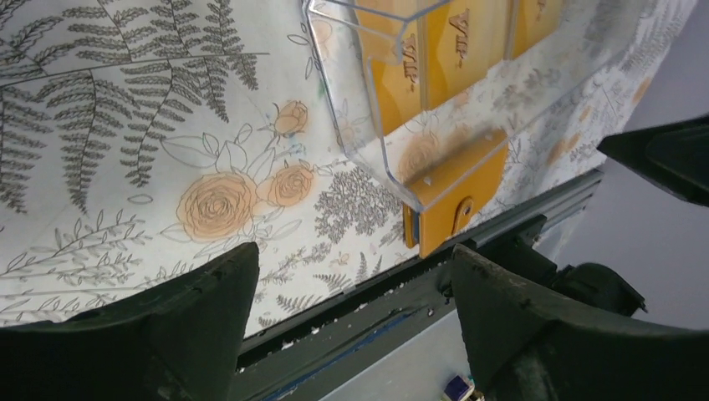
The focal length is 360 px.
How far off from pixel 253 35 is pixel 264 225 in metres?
0.101

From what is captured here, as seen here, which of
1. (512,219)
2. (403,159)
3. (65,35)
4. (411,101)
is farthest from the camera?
(512,219)

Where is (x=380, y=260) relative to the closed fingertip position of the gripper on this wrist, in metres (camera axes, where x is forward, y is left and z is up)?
(0.157, -0.022, -0.029)

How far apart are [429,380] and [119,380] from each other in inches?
25.39

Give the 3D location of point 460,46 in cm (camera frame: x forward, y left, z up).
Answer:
(20.9, -6.1, 9.2)

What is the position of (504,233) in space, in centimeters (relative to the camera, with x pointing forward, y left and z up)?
(46.0, -19.0, -3.7)

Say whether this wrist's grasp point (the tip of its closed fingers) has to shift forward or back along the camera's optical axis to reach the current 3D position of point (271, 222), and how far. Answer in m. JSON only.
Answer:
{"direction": "forward", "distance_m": 0.058}

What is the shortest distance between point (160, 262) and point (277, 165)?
7.5cm

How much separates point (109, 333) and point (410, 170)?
0.226m

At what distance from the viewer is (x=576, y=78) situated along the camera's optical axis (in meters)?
0.362

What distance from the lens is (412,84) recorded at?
0.204 metres

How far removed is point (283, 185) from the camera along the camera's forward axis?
0.199 metres

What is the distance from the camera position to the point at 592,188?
63.7 centimetres

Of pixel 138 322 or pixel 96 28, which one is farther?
pixel 96 28

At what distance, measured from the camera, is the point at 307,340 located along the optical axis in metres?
0.299

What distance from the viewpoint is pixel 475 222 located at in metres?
0.392

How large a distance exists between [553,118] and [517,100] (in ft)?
0.325

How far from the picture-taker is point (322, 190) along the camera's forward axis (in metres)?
0.220

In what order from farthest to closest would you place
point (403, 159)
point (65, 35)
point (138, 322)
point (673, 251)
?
point (673, 251), point (403, 159), point (65, 35), point (138, 322)

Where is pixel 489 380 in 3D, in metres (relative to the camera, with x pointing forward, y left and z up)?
(0.104, -0.039, -0.051)

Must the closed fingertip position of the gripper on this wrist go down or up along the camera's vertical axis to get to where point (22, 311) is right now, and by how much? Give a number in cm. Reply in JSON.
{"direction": "down", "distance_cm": 2.6}

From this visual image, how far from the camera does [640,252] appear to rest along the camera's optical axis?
629mm

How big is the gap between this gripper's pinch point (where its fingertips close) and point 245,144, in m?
0.073

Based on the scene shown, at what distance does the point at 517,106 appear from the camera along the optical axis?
1.038ft

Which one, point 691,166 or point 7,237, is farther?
point 691,166

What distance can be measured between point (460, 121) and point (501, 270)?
7.37 inches

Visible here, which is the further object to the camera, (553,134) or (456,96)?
(553,134)
